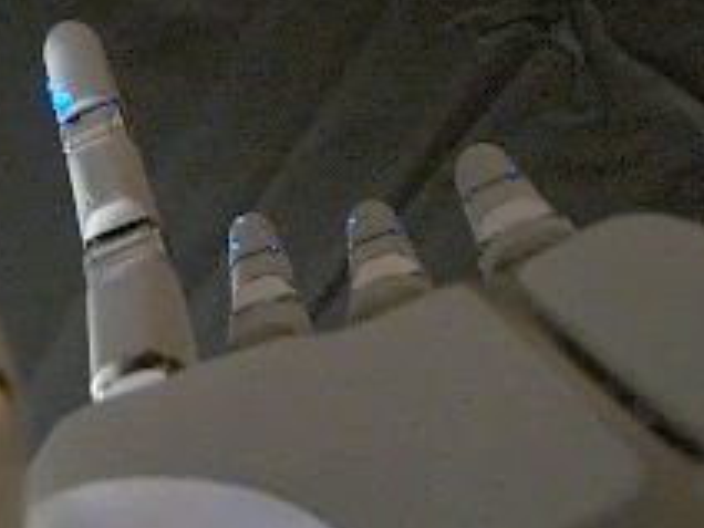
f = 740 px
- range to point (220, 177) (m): 0.585
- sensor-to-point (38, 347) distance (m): 0.623
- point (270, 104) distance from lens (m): 0.576
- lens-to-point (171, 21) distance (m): 0.594
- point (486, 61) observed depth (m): 0.545
